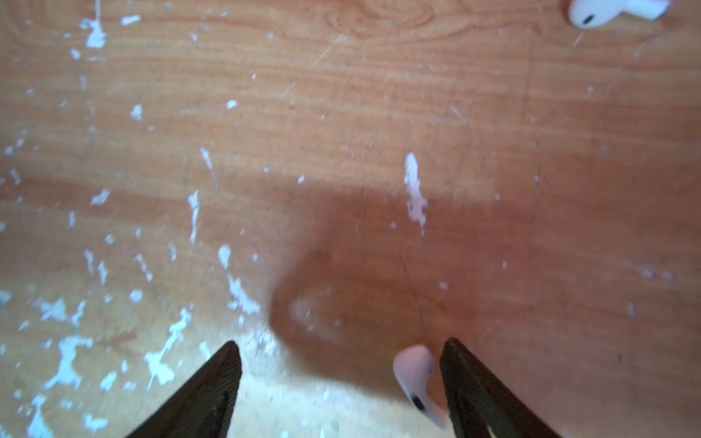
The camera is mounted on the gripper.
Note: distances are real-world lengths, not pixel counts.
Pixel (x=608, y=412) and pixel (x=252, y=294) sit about 151 mm from each other.
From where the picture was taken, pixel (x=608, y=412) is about 95 mm away.
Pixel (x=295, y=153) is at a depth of 111 mm.
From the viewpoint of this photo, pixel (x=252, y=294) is 114 mm away.
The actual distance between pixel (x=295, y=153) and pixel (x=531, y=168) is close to 98 mm.
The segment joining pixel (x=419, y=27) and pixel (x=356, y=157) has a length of 58 mm.
